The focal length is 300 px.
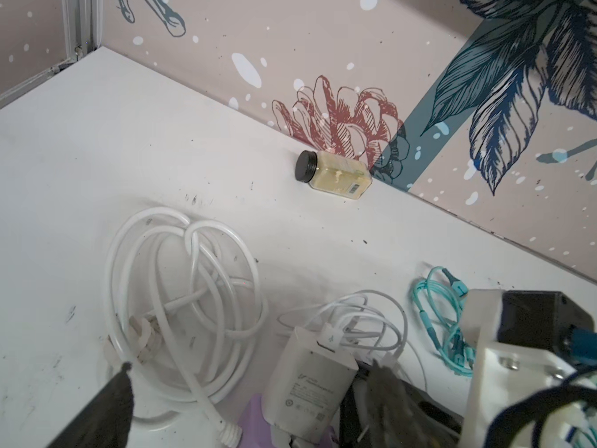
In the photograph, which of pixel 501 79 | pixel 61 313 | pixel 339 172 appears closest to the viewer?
pixel 61 313

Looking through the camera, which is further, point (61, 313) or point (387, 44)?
point (387, 44)

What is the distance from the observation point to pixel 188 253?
0.964ft

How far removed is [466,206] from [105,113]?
65.3cm

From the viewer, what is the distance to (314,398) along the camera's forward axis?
7.51 inches

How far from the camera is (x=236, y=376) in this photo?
0.25m

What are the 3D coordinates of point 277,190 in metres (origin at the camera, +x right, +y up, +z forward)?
(-0.032, 0.044, 0.417)

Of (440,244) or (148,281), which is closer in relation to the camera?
(148,281)

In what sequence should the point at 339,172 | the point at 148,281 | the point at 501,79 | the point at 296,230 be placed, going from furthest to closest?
the point at 501,79 > the point at 339,172 > the point at 296,230 > the point at 148,281

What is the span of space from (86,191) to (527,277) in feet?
2.26

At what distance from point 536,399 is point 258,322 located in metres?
0.20

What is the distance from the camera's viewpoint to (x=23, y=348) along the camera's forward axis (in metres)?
0.18

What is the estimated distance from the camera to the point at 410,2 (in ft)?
1.43

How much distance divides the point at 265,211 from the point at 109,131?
0.22 m

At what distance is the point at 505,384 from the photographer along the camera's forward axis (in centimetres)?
17.5

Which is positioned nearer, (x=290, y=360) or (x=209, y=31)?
(x=290, y=360)

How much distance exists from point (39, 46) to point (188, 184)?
319 mm

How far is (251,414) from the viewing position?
198mm

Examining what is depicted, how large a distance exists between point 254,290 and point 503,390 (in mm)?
200

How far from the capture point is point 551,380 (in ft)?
0.55

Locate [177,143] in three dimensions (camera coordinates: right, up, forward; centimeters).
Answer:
(-16.4, 10.2, 37.8)

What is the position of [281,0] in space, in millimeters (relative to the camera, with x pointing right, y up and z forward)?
(-27, 306, 427)

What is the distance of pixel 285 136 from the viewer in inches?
20.09
